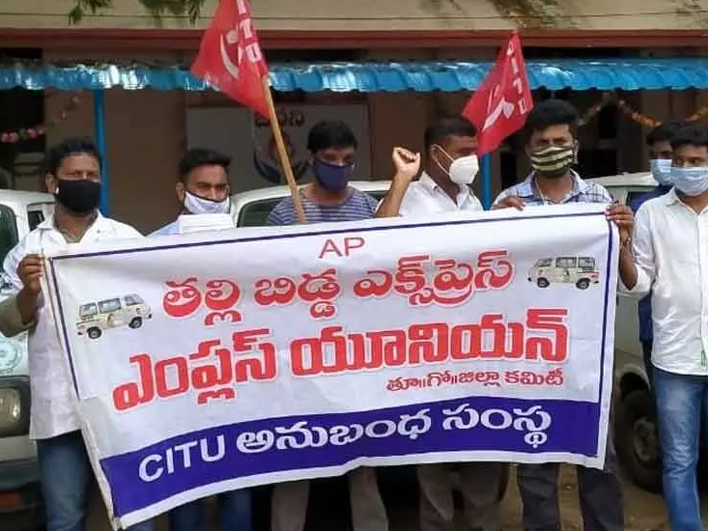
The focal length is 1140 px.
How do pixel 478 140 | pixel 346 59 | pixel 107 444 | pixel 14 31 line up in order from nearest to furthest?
pixel 107 444, pixel 478 140, pixel 14 31, pixel 346 59

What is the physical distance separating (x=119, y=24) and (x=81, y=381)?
23.6 feet

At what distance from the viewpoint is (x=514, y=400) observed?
4.69 metres

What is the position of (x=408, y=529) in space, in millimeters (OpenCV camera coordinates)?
(288, 1410, 6119)

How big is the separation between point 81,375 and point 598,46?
8.54 metres

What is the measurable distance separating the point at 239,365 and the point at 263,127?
7613 millimetres

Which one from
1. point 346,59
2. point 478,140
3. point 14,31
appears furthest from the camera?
point 346,59

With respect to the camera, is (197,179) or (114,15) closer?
(197,179)

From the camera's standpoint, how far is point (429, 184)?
16.8 ft

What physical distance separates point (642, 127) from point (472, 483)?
9.06 meters

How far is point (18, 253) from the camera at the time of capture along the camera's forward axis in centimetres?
425

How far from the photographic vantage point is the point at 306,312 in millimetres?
4481

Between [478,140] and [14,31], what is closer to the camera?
[478,140]

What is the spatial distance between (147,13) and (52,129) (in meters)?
1.50

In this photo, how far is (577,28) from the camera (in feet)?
38.1

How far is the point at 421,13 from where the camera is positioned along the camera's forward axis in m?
11.6

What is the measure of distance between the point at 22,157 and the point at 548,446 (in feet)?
26.2

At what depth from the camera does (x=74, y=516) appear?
418 centimetres

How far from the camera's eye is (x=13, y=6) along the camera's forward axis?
413 inches

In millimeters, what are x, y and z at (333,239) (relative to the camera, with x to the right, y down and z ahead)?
(-79, -100, 4453)

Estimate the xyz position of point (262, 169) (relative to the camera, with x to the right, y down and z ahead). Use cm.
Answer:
(-94, -99, 1174)

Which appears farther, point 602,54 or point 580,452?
point 602,54

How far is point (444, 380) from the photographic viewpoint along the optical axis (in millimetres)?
4631
